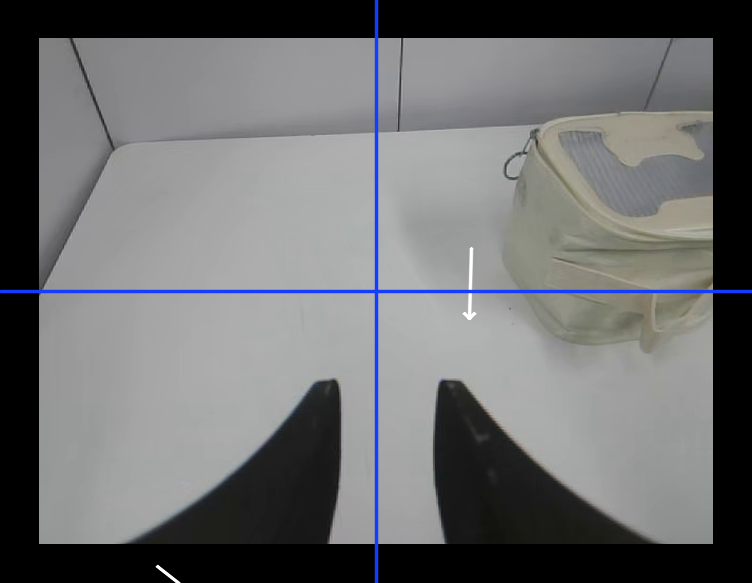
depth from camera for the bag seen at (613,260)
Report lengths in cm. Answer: 33.7 cm
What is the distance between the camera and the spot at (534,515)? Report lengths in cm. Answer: 6.9 cm
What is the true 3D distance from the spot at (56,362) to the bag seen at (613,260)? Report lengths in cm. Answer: 40.1 cm
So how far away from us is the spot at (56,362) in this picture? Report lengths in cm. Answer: 38.6 cm
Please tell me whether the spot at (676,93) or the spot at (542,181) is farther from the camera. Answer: the spot at (676,93)
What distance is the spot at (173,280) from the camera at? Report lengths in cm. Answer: 44.7 cm
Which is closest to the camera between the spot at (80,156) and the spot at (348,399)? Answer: the spot at (348,399)
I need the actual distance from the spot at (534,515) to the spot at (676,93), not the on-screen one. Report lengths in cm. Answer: 77.8 cm
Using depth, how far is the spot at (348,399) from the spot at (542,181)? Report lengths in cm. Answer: 20.4 cm
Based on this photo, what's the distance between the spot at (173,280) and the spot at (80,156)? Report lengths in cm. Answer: 21.7 cm
